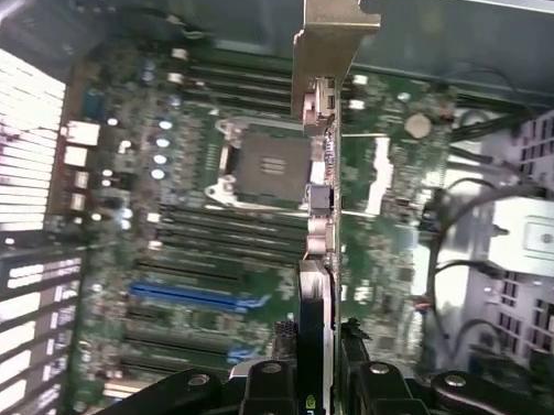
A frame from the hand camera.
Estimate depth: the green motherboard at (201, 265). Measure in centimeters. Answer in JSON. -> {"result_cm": 36.1}
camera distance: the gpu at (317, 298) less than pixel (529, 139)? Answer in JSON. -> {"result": true}
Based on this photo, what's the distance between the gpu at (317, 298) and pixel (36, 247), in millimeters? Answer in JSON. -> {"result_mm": 255}
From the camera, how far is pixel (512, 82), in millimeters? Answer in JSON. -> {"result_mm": 328}
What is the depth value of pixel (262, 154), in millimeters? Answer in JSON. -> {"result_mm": 360}
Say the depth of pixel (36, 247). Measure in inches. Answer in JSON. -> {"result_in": 12.3}
